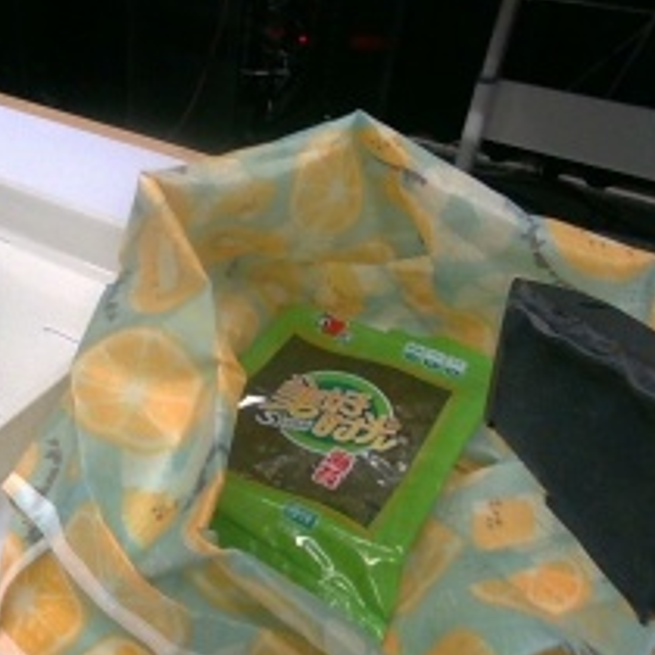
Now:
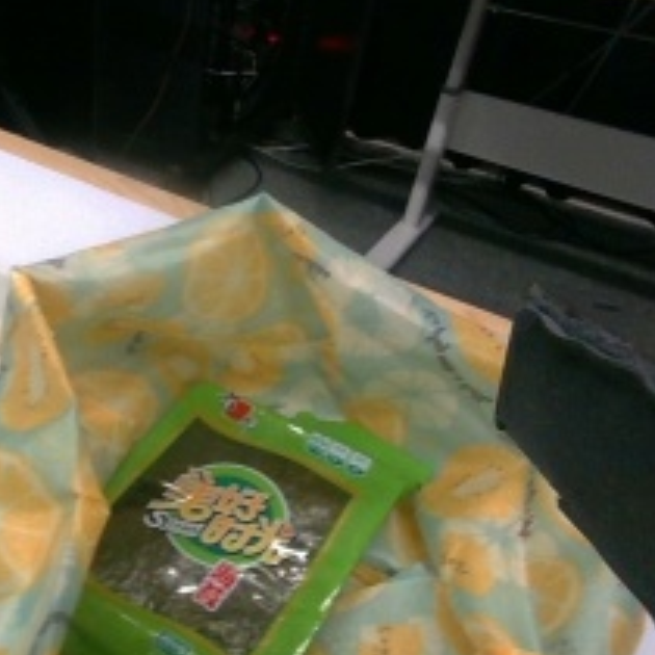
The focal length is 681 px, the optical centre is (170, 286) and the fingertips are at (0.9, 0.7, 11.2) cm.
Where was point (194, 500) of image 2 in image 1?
[301, 401]
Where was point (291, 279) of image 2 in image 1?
[383, 196]
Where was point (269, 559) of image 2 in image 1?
[380, 447]
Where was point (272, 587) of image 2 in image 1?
[385, 469]
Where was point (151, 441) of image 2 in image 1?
[254, 354]
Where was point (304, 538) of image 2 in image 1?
[410, 428]
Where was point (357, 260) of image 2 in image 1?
[449, 169]
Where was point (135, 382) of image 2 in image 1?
[236, 300]
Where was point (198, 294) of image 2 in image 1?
[302, 204]
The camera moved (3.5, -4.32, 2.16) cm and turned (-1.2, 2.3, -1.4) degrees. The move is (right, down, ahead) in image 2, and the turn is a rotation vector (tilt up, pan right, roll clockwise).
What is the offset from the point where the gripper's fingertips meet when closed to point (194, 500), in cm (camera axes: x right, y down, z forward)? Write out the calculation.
Match in image 1: (301, 401)
Lens distortion: small
With the camera's turn undone = (301, 401) rotated by (1.2, -2.3, 1.4) degrees = (270, 388)
Disparity in y = 388 - 500 = -112 px
Pixels from centre = 388 - 286 = 102 px
Depth = (focal length * move down - pixels from centre * move ahead) / disparity = (681 * (-4.32) - 102 * 2.16) / (-112) = (-2941.92 - 220.32) / (-112) = -3162.24 / (-112) = 28.2 cm
Right of the camera = (x - centre x) * depth / focal length = (194 - 170) * 28.2 / 681 = 1.0 cm
Down from the camera = (y - centre y) * depth / focal length = (500 - 286) * 28.2 / 681 = 8.9 cm
Offset = (right, down, depth) - fingertips = (1.0, 8.9, 28.2) - (0.9, 0.7, 11.2) = (0.1, 8.2, 17.0) cm
Between the fingers? no
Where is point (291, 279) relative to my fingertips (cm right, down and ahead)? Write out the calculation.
Match in image 1: (383, 196)
Lens distortion: small
With the camera's turn undone = (383, 196) rotated by (1.2, -2.3, 1.4) degrees = (356, 187)
Disparity in y = 187 - 279 = -92 px
Pixels from centre = 187 - 286 = -99 px
Depth = (focal length * move down - pixels from centre * move ahead) / disparity = (681 * (-4.32) - (-99) * 2.16) / (-92) = (-2941.92 - (-213.84)) / (-92) = -2728.08 / (-92) = 29.7 cm
Right of the camera = (x - centre x) * depth / focal length = (291 - 170) * 29.7 / 681 = 5.3 cm
Down from the camera = (y - centre y) * depth / focal length = (279 - 286) * 29.7 / 681 = -0.3 cm
Offset = (right, down, depth) - fingertips = (5.3, -0.3, 29.7) - (0.9, 0.7, 11.2) = (4.4, -1.0, 18.5) cm
Between the fingers? no
